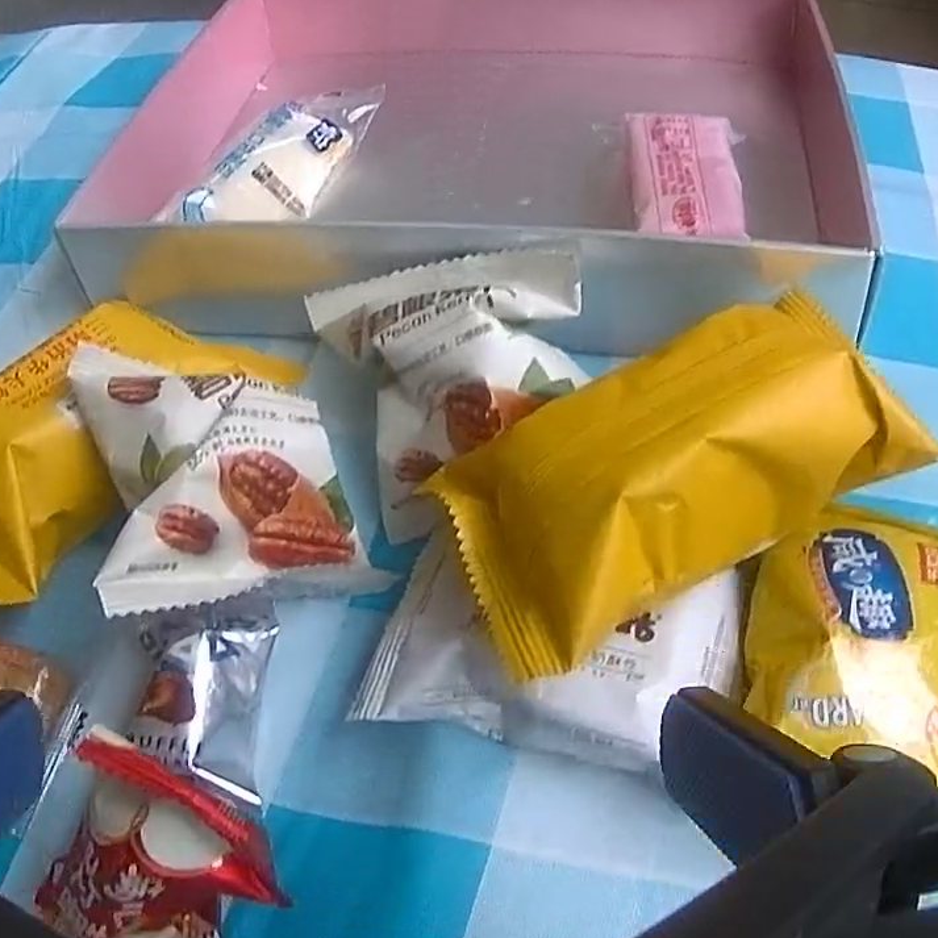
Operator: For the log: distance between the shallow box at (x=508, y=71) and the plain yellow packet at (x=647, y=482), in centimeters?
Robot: approximately 27.7 cm
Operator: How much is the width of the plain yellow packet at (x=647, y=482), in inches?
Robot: approximately 2.0 in
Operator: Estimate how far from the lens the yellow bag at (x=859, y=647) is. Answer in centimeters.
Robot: approximately 18.4 cm
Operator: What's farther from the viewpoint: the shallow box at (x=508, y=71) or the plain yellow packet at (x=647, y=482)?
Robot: the shallow box
